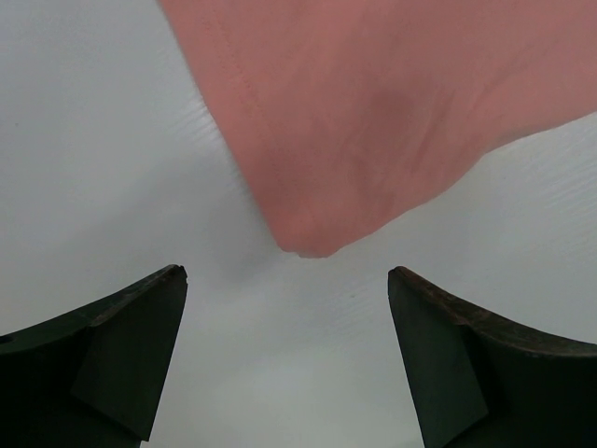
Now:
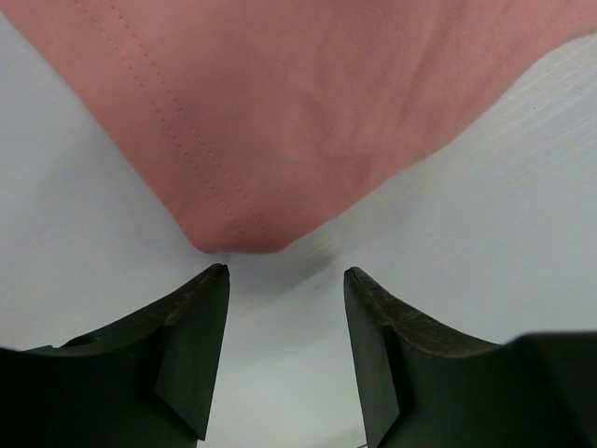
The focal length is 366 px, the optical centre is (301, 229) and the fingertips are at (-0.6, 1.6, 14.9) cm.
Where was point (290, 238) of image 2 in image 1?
[338, 247]
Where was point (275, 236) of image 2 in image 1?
[328, 245]
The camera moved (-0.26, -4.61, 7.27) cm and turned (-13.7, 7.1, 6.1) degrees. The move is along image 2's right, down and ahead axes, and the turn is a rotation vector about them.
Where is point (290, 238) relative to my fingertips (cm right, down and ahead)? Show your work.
Same point in image 1: (338, 247)
Lens distortion: small
Without the rotation = (338, 247) rotated by (13.7, -7.1, -6.1) degrees = (290, 157)
Parallax in y = 157 - 238 = -81 px
Pixels from centre = 157 - 229 = -72 px
Depth = (focal length × move down - pixels from centre × move ahead) / parallax = (366 × (-4.61) - (-72) × 7.27) / (-81) = (-1687.26 - (-523.44)) / (-81) = -1163.82 / (-81) = 14.4 cm
Right of the camera = (x - centre x) × depth / focal length = (290 - 301) × 14.4 / 366 = -0.4 cm
Down from the camera = (y - centre y) × depth / focal length = (238 - 229) × 14.4 / 366 = 0.4 cm
Offset = (right, down, depth) - fingertips = (-0.4, 0.4, 14.4) - (-0.6, 1.6, 14.9) = (0.2, -1.2, -0.5) cm
Would the fingertips close on that exact spot? maybe
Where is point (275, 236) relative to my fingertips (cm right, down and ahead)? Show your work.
Same point in image 1: (328, 245)
Lens distortion: small
Without the rotation = (328, 245) rotated by (13.7, -7.1, -6.1) degrees = (279, 156)
Parallax in y = 156 - 236 = -80 px
Pixels from centre = 156 - 229 = -73 px
Depth = (focal length × move down - pixels from centre × move ahead) / parallax = (366 × (-4.61) - (-73) × 7.27) / (-80) = (-1687.26 - (-530.71)) / (-80) = -1156.55 / (-80) = 14.5 cm
Right of the camera = (x - centre x) × depth / focal length = (275 - 301) × 14.5 / 366 = -1.0 cm
Down from the camera = (y - centre y) × depth / focal length = (236 - 229) × 14.5 / 366 = 0.3 cm
Offset = (right, down, depth) - fingertips = (-1.0, 0.3, 14.5) - (-0.6, 1.6, 14.9) = (-0.4, -1.3, -0.4) cm
Would the fingertips close on that exact spot? maybe
